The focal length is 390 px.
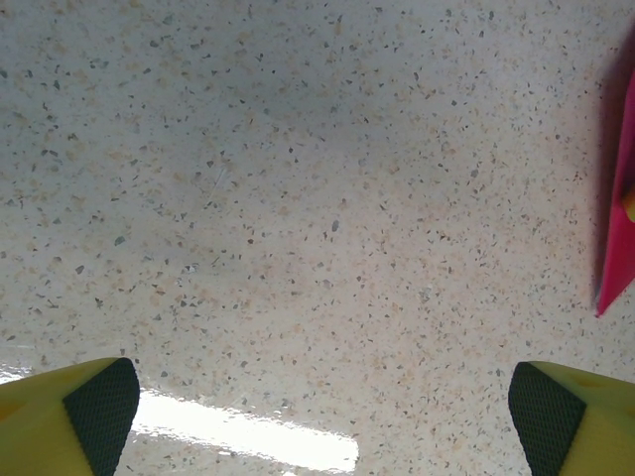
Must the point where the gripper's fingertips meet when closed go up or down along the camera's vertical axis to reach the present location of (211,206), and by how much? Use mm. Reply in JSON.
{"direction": "up", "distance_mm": 48}

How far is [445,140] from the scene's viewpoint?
202 mm

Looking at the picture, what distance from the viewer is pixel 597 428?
65 mm

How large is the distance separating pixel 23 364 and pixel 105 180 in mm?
80

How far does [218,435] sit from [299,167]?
0.429 feet

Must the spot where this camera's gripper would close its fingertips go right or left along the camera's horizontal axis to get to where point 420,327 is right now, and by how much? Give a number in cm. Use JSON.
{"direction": "right", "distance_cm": 5.4}

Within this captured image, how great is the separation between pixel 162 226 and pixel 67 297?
4.6 centimetres

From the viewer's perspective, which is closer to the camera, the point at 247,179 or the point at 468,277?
the point at 247,179

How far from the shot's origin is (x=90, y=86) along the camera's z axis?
151 mm

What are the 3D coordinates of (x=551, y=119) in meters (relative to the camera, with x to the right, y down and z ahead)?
(0.136, -0.069, 0.223)

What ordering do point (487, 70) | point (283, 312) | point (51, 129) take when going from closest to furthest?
point (51, 129) < point (283, 312) < point (487, 70)

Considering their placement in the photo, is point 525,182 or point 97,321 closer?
point 97,321

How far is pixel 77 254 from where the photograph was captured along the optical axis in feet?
0.508

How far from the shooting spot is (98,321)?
0.159 metres

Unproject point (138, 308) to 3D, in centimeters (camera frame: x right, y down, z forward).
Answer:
(-7.6, 3.0, 16.4)

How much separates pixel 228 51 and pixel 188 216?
0.074 m

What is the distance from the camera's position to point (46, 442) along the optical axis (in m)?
0.065

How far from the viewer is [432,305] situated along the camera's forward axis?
20.9 centimetres

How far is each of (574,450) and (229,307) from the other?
0.448 feet

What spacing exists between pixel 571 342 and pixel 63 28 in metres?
0.314

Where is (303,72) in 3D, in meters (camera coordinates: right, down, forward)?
(-0.007, -0.075, 0.176)

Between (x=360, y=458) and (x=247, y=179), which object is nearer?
(x=247, y=179)

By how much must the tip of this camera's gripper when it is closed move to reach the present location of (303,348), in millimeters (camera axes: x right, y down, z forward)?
(-8, 20, 95)

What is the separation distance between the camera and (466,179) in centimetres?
20.9

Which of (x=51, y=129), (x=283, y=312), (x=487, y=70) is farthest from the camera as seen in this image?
(x=487, y=70)

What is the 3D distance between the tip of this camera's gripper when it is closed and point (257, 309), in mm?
91

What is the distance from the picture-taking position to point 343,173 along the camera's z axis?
0.187 m
